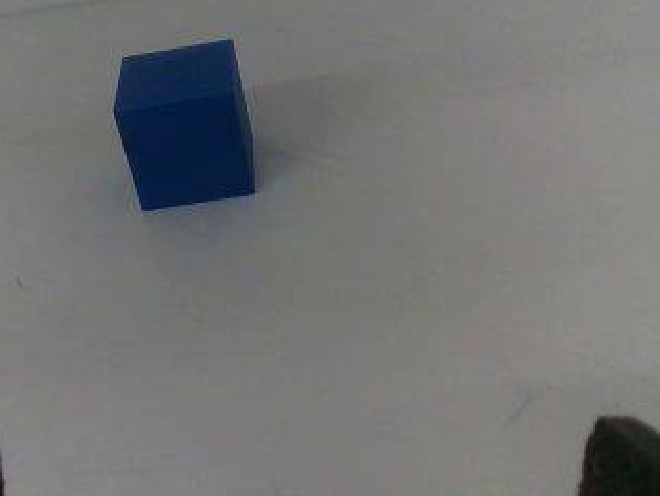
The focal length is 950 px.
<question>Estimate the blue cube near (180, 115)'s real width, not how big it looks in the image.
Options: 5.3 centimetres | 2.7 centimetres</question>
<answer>5.3 centimetres</answer>
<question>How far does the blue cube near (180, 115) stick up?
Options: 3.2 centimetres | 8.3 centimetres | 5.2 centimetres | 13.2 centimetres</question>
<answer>5.2 centimetres</answer>
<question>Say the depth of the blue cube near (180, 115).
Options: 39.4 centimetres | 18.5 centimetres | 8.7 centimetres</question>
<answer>39.4 centimetres</answer>
